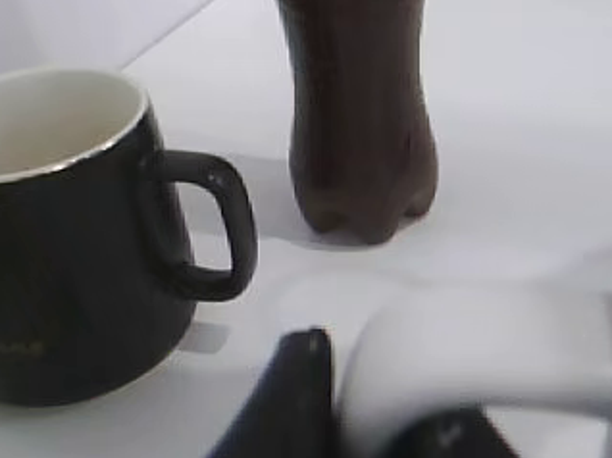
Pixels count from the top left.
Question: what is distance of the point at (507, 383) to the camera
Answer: 8.9 cm

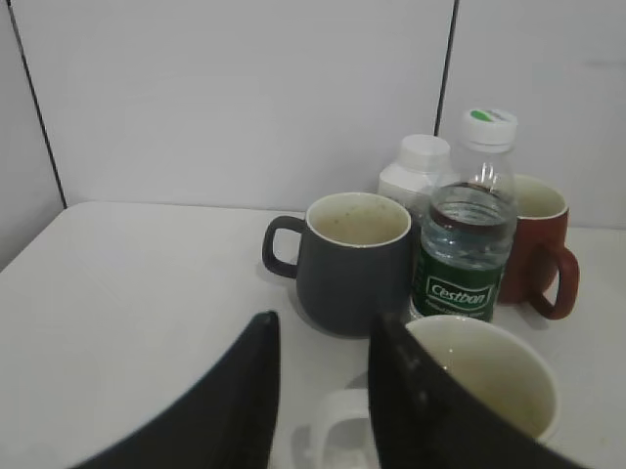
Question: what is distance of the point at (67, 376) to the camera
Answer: 32.4 cm

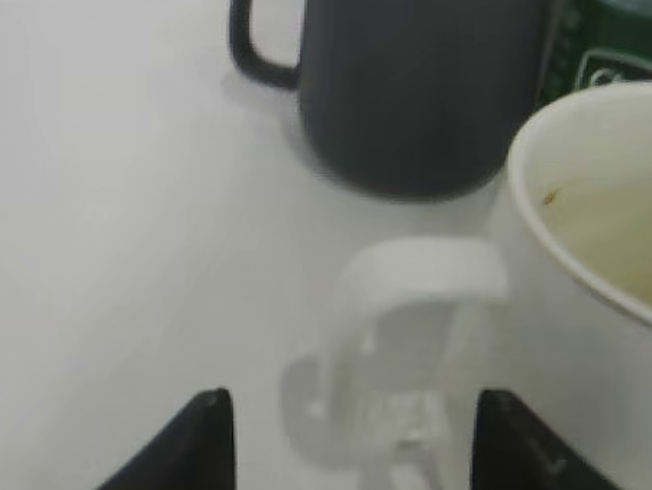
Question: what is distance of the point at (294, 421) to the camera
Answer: 18.8 cm

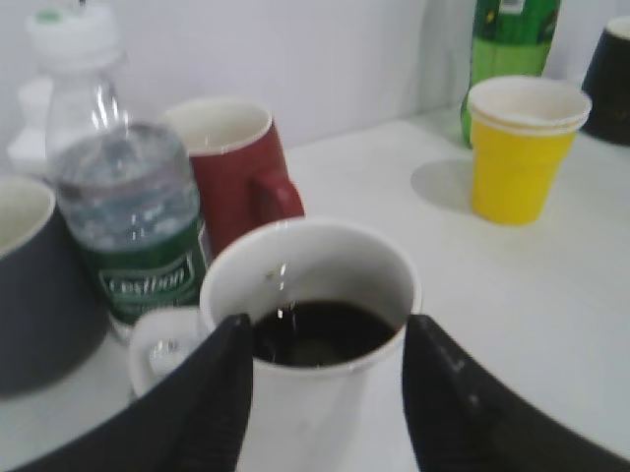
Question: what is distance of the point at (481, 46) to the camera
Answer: 37.1 cm

